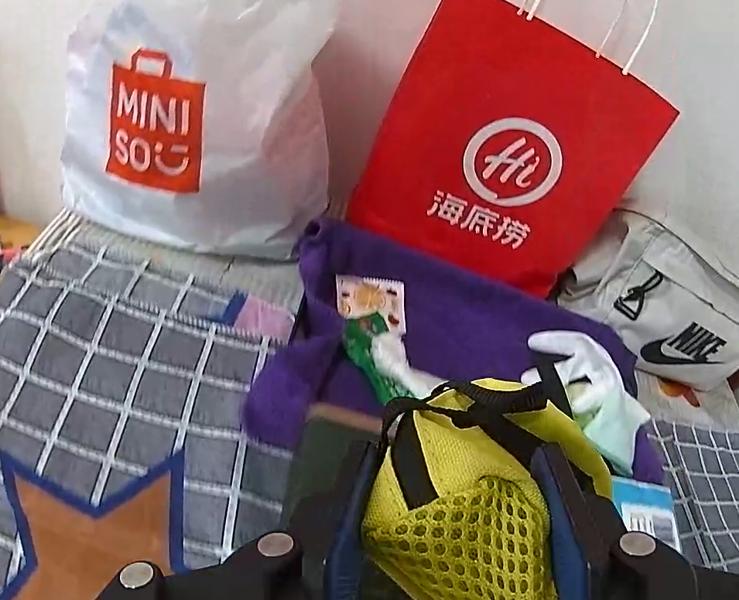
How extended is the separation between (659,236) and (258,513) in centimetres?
45.7

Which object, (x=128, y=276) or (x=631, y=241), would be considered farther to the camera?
(x=631, y=241)

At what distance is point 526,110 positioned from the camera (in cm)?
34.8

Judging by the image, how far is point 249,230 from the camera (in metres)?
0.38

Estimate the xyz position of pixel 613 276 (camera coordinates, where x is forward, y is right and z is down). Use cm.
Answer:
(47.3, 26.4, -2.9)

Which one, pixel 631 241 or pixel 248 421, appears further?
pixel 631 241

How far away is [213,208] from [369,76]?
216mm

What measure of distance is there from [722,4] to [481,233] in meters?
0.39

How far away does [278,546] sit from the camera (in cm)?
7.5

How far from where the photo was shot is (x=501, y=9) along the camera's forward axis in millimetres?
299

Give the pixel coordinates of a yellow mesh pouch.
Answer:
(474, 547)

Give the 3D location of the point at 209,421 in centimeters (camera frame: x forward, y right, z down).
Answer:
(30.1, -11.0, 7.8)

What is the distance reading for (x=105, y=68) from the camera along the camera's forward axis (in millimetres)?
274

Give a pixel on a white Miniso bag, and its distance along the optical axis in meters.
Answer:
(192, 68), 0.259 meters

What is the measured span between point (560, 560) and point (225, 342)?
12.22 inches

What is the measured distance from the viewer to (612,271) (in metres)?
0.47

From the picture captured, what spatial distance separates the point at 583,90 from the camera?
32.9 centimetres

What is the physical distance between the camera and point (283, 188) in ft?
1.19

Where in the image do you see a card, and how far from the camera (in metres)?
[368, 297], 0.425 metres

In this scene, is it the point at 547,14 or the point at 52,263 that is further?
the point at 547,14
